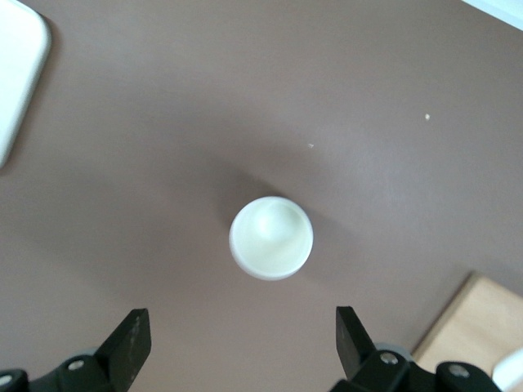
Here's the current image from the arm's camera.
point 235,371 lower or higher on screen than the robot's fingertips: lower
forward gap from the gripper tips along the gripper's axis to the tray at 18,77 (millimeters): 254
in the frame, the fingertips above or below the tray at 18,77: below
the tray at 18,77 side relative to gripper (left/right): left
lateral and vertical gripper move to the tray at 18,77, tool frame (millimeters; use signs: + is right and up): (-294, 182)
